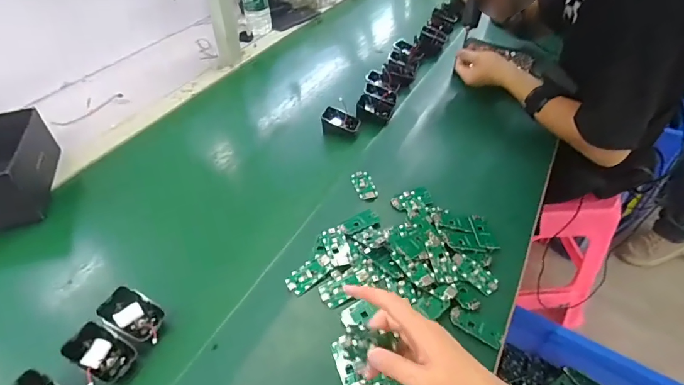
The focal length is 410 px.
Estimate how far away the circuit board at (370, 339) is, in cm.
38.7
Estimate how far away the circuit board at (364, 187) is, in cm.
65.1
